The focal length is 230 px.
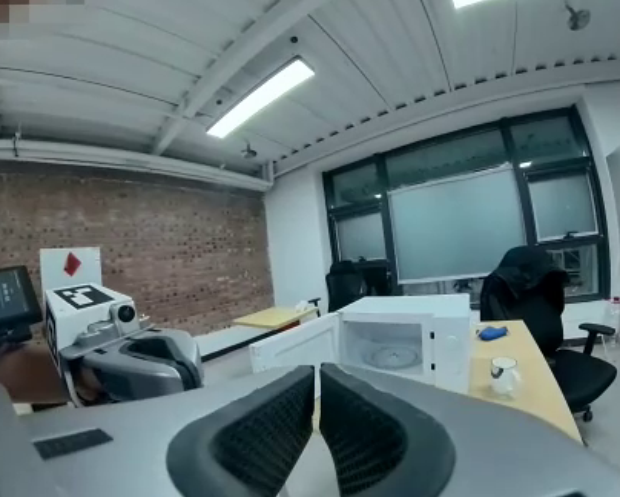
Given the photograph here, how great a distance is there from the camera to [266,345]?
546 mm

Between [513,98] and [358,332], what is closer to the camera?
[358,332]

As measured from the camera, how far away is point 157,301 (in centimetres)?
241.1

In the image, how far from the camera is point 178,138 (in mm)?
2415

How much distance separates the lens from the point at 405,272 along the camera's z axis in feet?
8.906

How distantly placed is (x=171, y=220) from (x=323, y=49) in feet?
8.010

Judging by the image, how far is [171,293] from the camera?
2549 millimetres

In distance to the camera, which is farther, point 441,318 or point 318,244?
point 318,244

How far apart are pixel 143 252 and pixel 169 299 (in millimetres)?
632

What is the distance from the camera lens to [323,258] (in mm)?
3170

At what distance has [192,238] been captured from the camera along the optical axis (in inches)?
112.16

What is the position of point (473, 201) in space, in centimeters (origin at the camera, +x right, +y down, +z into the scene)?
(179.0, -53.1, 221.6)

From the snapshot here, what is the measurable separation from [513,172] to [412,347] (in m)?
2.429

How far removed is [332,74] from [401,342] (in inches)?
83.02

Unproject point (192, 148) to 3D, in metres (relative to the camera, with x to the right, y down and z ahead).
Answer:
(-1.486, -1.273, 2.678)

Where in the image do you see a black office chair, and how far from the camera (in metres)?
[530,299], 0.961 metres

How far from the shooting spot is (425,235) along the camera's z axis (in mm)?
2558

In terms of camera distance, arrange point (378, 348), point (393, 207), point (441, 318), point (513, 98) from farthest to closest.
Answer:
point (393, 207), point (513, 98), point (378, 348), point (441, 318)

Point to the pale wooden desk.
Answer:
(539, 402)
